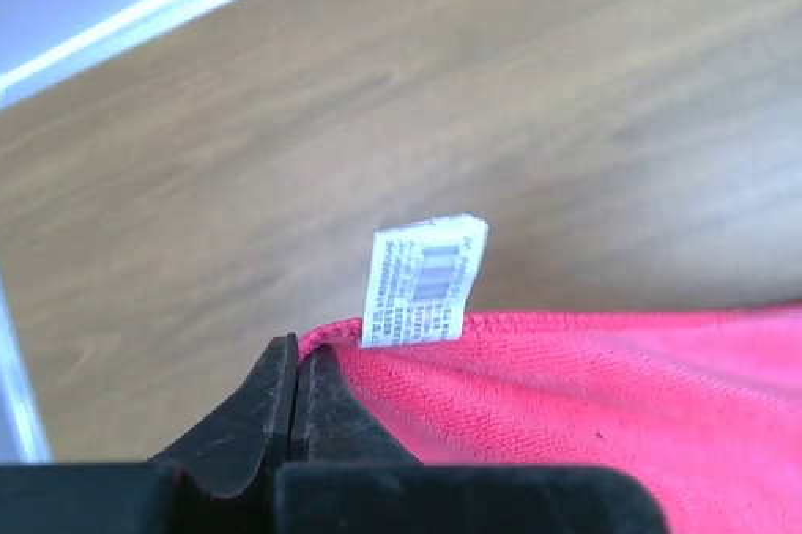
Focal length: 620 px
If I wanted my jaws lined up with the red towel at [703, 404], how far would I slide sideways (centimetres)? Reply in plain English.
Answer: Taken left-right from the claw, the red towel at [703, 404] is located 16.7 cm right.
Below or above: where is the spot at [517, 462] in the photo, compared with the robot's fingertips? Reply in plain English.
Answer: The spot at [517, 462] appears below the robot's fingertips in the photo.
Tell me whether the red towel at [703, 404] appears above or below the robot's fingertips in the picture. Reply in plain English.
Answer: The red towel at [703, 404] appears below the robot's fingertips in the picture.
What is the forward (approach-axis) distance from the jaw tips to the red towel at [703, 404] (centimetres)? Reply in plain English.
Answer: The forward distance from the fingertips along the tool axis to the red towel at [703, 404] is 4.2 cm.
